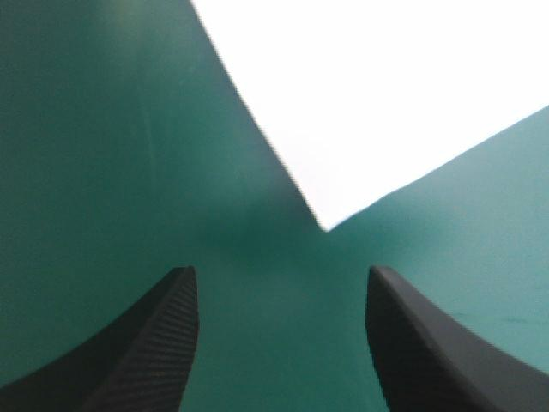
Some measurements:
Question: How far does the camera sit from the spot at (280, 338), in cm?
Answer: approximately 18.1 centimeters

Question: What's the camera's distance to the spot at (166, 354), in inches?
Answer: approximately 3.7 inches

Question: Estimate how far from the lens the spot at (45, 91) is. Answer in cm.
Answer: approximately 17.7 centimeters

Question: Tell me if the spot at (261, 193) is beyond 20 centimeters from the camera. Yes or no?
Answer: no

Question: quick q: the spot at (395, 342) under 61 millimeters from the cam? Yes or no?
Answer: no

